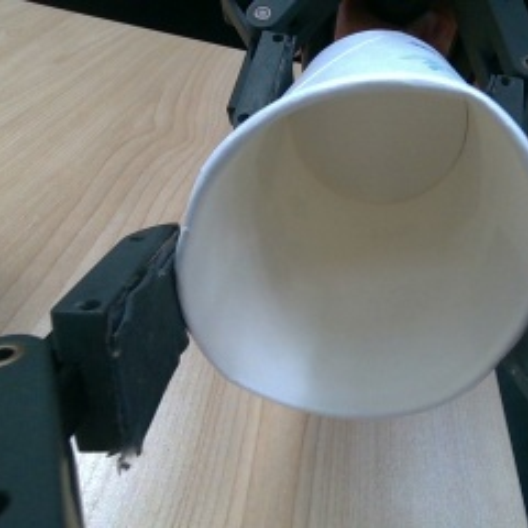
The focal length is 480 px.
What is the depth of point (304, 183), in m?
0.135
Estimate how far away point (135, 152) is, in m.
0.311
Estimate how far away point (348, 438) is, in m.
0.193
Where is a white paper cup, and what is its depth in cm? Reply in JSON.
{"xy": [368, 240], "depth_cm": 12.6}
